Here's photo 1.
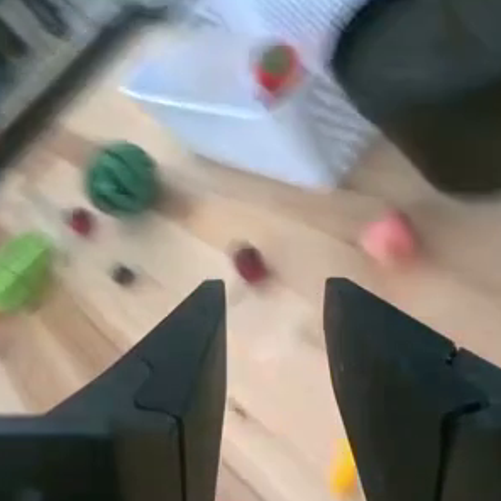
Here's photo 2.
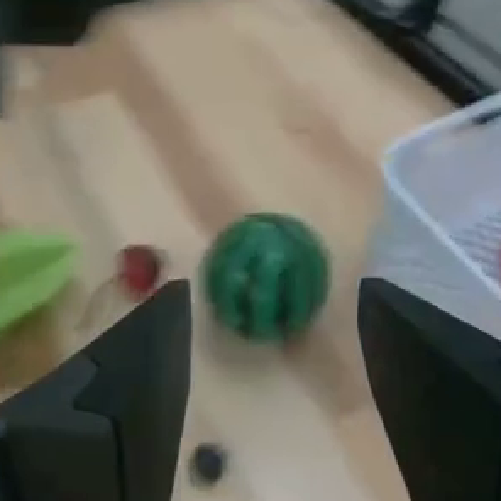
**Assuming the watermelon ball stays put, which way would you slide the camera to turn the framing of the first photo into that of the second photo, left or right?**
left

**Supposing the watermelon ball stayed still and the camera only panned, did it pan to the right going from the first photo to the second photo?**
no

